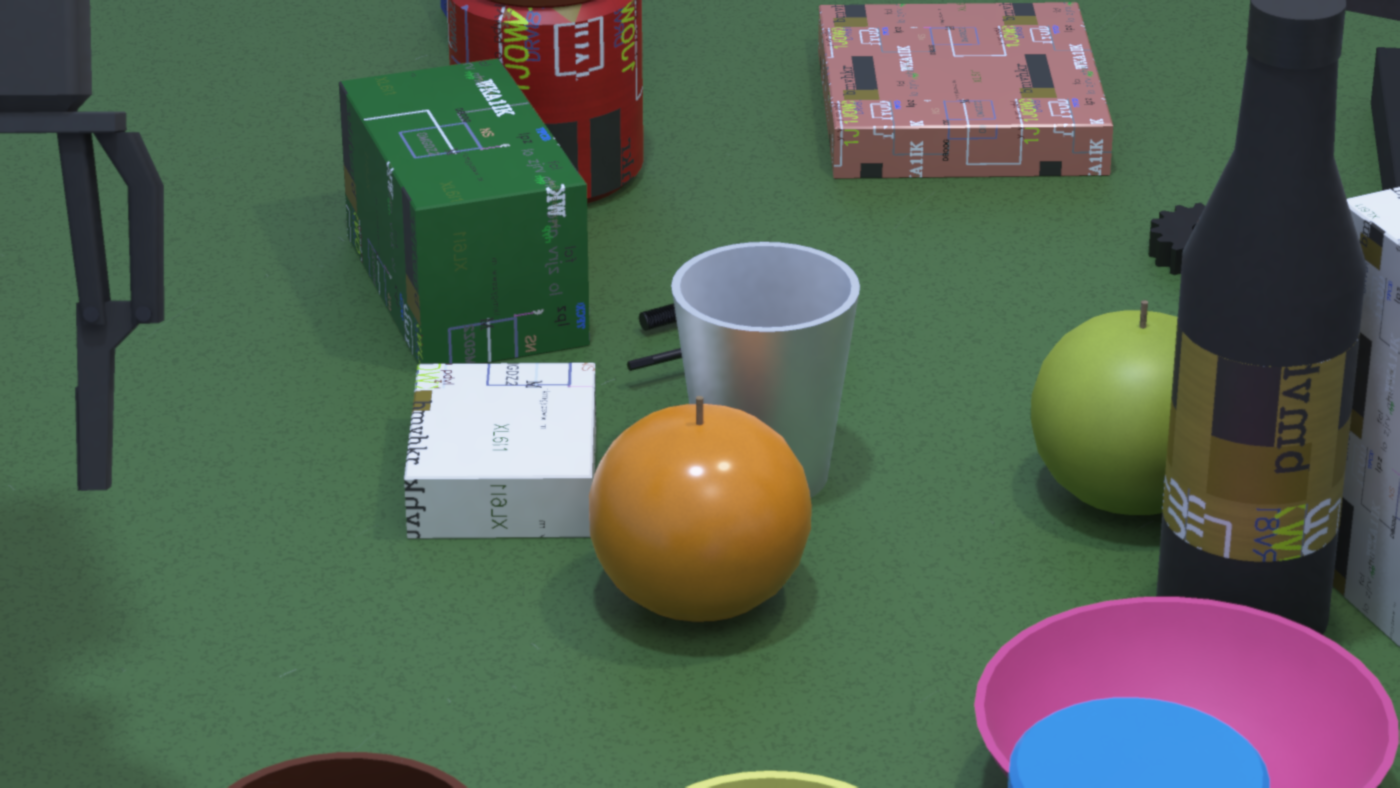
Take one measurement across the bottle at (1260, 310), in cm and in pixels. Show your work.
Real size ≈ 5.9 cm
Edge pixels: (1179, 302), (1360, 320)
Size in the image = √((1360 − 1179)² + (320 − 302)²) = 182 px
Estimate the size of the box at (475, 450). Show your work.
Real size ≈ 6.7 cm
Edge pixels: (408, 451), (594, 450)
Size in the image = √((594 − 408)² + (451 − 450)²) = 186 px
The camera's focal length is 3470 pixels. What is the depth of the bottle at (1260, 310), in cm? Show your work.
Depth = focal length × real size / size in the image = 3470 × 5.9 / 182 = 112.5 cm
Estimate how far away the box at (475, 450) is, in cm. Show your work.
Depth = focal length × real size / size in the image = 3470 × 6.7 / 186 = 125.0 cm
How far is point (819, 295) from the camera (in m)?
1.27
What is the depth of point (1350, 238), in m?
1.12
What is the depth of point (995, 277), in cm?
142.3
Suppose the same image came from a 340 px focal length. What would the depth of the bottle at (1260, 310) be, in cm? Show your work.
Depth = focal length × real size / size in the image = 340 × 5.9 / 182 = 11.0 cm
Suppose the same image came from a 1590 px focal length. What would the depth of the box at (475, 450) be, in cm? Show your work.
Depth = focal length × real size / size in the image = 1590 × 6.7 / 186 = 57.3 cm
